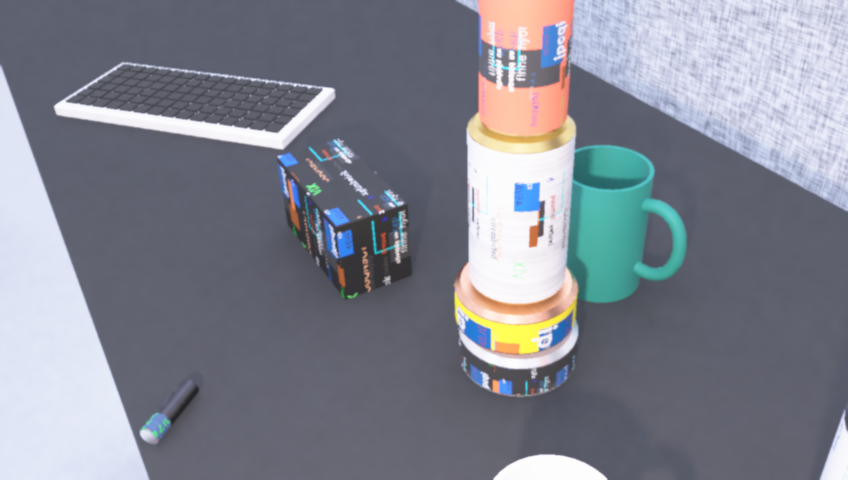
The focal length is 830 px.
Q1. Tell me the distance between the battery near [169, 411] and the box near [346, 217]. Give it in inches. Round it. Digits only.
A1. 8

Q2. Tell me the distance between the keyboard near [199, 104] and the mug near [615, 223]. Give it in inches. Round it. Digits only.
A2. 21

Q3. Tell me the distance between the spot at [634, 472] and the spot at [541, 206]. Give it in inches. Round it. Digits only.
A3. 7

Q4. Tell me the distance between the spot at [476, 135] and the spot at [457, 231]. Give it in inches. Round it. Digits only.
A4. 10

Q5. Tell me the distance between the spot at [382, 216] and the spot at [280, 209]. Give it in inches. Round it. Digits only.
A5. 7

Q6. Given the mug near [615, 223] and the keyboard near [199, 104], return the one farther from the camera.
A6. keyboard

Q7. Work out how far the spot at [634, 472] is from the camera's viewpoint. Give it in inches. Round it. Digits only.
A7. 21

